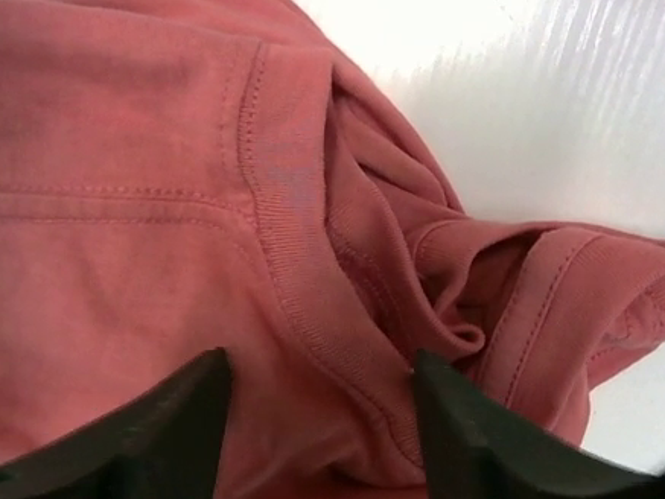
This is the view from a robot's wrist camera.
distance camera to the point at [128, 493] (mm):
78
farther from viewpoint the point at [46, 422] vs the point at [210, 470]:
point at [46, 422]
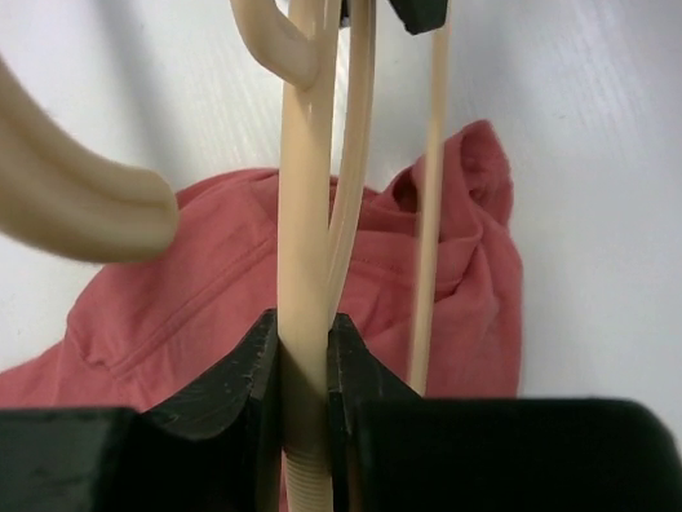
distance camera to the point at [625, 464] (mm):
31
farther from viewpoint the point at [465, 378] vs the point at [253, 419]:
point at [465, 378]
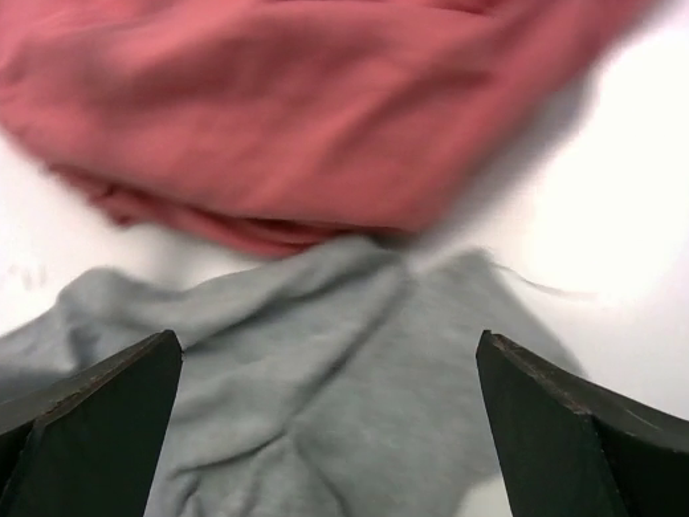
distance camera to the point at [480, 240] (mm):
210
farther from viewpoint the point at [244, 395] vs the point at [632, 94]:
point at [244, 395]
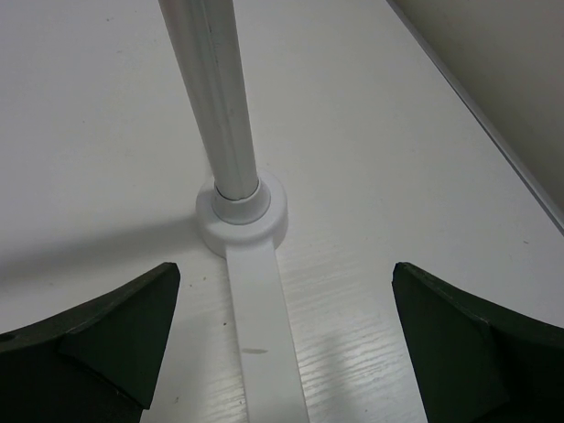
distance camera to the point at [241, 189] (mm):
197
farther from viewpoint the point at [167, 259] vs the point at [289, 354]:
point at [167, 259]
